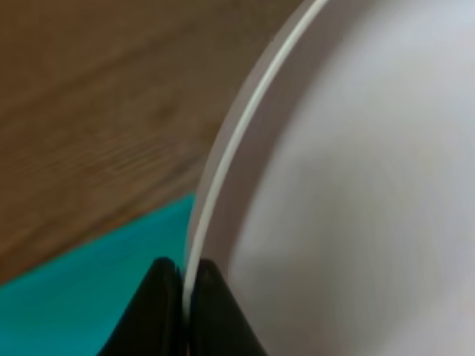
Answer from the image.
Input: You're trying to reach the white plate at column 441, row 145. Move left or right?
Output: right
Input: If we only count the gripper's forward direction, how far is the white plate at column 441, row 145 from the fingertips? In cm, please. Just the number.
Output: 2.4
